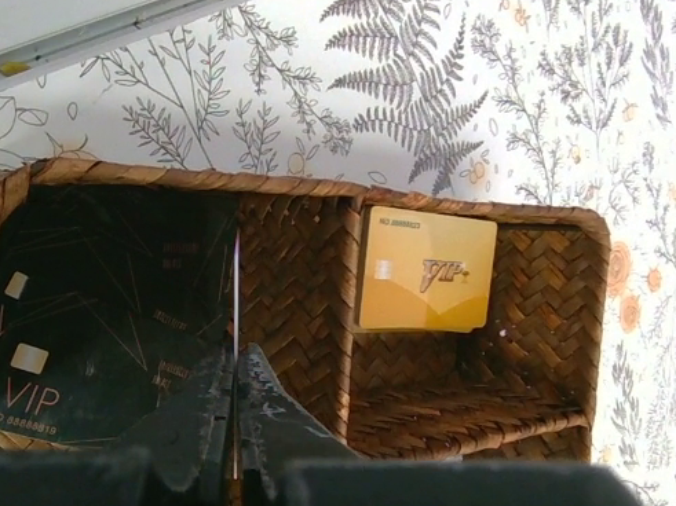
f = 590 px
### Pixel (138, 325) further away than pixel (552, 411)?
No.

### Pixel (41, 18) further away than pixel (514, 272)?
No.

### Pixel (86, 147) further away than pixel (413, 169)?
No.

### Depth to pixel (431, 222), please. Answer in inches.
Seen from the camera, pixel (431, 222) lies at a depth of 11.2 inches.

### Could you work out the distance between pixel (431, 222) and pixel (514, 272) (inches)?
The vector from pixel (431, 222) to pixel (514, 272) has a length of 2.4 inches.

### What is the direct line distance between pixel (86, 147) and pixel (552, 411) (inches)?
The segment joining pixel (86, 147) and pixel (552, 411) has a length of 9.2 inches.

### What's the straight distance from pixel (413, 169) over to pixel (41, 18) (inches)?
The distance of pixel (413, 169) from pixel (41, 18) is about 7.4 inches.

